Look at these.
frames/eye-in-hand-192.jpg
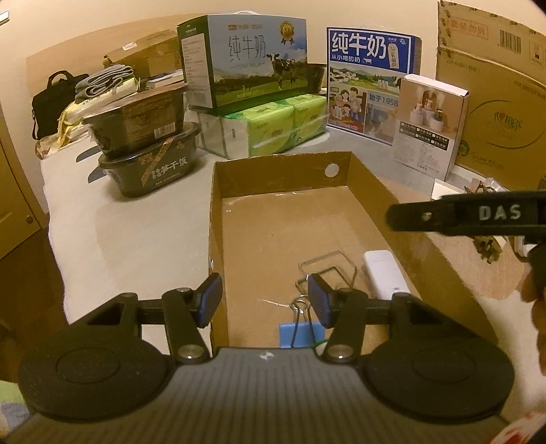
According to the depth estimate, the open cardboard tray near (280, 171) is 0.372 metres from the camera.
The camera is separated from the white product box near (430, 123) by 0.381 metres.
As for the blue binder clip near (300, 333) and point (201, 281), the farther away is point (201, 281).
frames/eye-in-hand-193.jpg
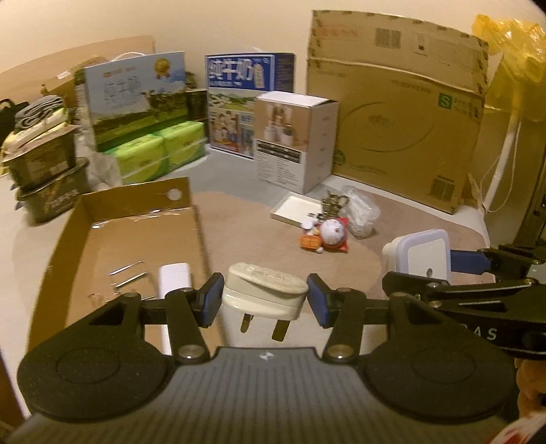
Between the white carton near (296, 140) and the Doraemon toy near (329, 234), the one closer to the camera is the Doraemon toy.
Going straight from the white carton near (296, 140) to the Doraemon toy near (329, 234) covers 0.197 metres.
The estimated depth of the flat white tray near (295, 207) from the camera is 0.468 metres.
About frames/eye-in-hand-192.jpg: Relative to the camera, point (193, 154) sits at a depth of 0.464 metres.
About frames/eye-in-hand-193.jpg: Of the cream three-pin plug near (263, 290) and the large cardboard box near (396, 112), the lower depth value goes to the cream three-pin plug.
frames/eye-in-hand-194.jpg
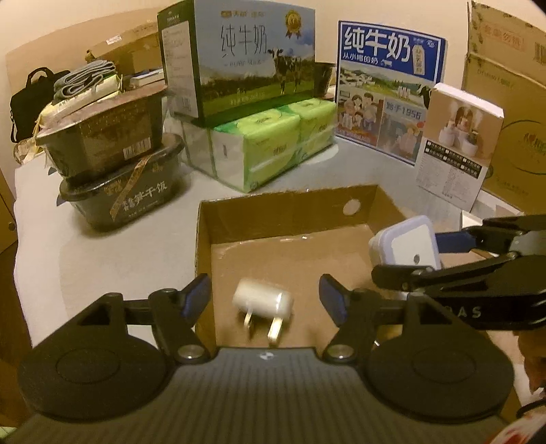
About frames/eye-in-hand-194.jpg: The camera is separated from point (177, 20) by 0.262 metres.
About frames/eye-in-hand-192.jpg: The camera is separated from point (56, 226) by 0.370 metres.
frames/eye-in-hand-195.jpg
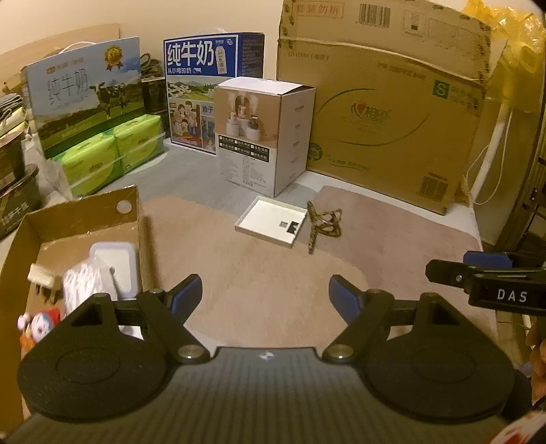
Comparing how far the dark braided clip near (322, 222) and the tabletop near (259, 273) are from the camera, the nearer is the tabletop.
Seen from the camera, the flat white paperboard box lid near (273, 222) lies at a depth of 0.386 metres.
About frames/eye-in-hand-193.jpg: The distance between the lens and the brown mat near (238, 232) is 0.409 metres.
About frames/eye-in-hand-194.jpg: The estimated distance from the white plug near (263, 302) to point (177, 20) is 0.370 metres.
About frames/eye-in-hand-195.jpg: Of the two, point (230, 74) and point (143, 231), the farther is point (230, 74).
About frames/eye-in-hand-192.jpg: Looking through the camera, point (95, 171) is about 0.518 metres away.
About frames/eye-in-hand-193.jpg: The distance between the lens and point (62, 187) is 0.414 metres.
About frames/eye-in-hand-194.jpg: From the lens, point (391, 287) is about 0.157 metres away.
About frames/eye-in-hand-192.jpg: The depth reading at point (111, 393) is 0.039 metres.
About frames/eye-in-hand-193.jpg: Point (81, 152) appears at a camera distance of 0.519 metres.
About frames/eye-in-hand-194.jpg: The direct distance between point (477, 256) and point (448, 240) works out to 0.174 metres.
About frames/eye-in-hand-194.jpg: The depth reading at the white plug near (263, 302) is 0.190 metres.
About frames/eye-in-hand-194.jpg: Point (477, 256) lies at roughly 0.265 metres from the camera.
